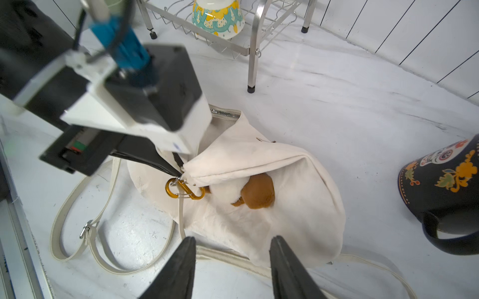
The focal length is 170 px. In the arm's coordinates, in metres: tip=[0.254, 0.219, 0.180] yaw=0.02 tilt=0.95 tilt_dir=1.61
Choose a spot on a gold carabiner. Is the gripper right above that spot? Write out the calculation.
Gold carabiner: at (175, 180)
Going straight down, the gripper lands at: (236, 244)
Error right in the picture: about -0.071 m
Error up in the picture: about 0.063 m
Picture right, in the arm's axes = (cos(yaw), sin(yaw)) = (cos(0.02), sin(0.02)) = (1.000, 0.020)
Picture up, in the arm's axes = (-sin(yaw), cos(yaw)) = (-0.020, 1.000)
Move = error right * picture right + error up * picture up = -0.071 * (1.000, 0.020) + 0.063 * (-0.020, 1.000) = (-0.072, 0.062) m
Goal = tip + move = (0.254, 0.219) + (-0.072, 0.062) = (0.182, 0.281) m
Length of the move = sqrt((-0.072)^2 + 0.062^2) = 0.095 m
Lined up (within 0.02 m)? 0.095 >= 0.02, so no
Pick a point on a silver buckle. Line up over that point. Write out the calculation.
Silver buckle: at (87, 225)
Going straight down, the gripper lands at: (236, 244)
Error right in the picture: about -0.233 m
Error up in the picture: about 0.023 m
Picture right, in the arm's axes = (cos(yaw), sin(yaw)) = (cos(0.02), sin(0.02)) = (1.000, 0.020)
Picture up, in the arm's axes = (-sin(yaw), cos(yaw)) = (-0.020, 1.000)
Move = error right * picture right + error up * picture up = -0.233 * (1.000, 0.020) + 0.023 * (-0.020, 1.000) = (-0.233, 0.018) m
Goal = tip + move = (0.254, 0.219) + (-0.233, 0.018) = (0.021, 0.237) m
Length of the move = sqrt((-0.233)^2 + 0.018^2) = 0.234 m
Lined up to begin with (within 0.02 m)? 0.234 >= 0.02, so no
